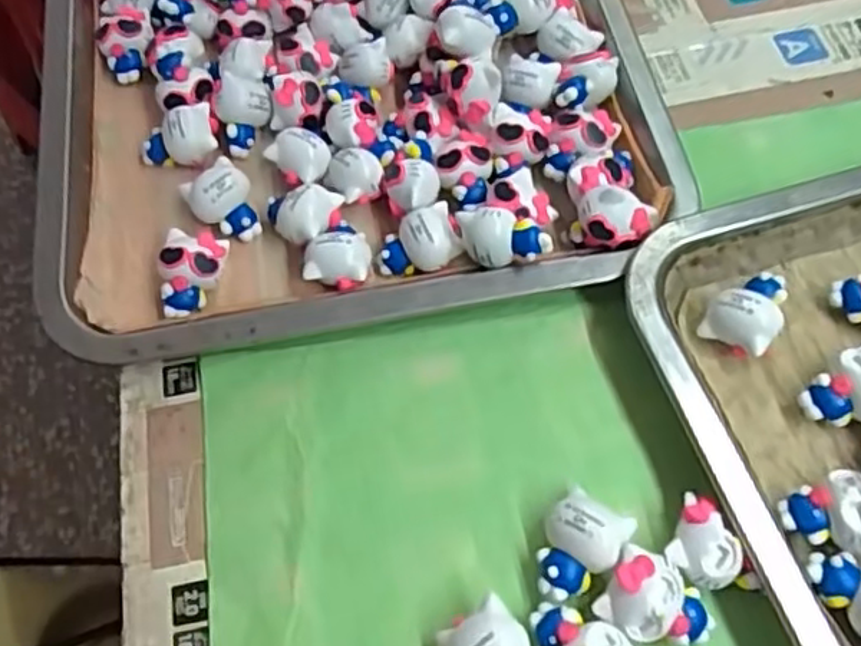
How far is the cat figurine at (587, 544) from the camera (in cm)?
27.0
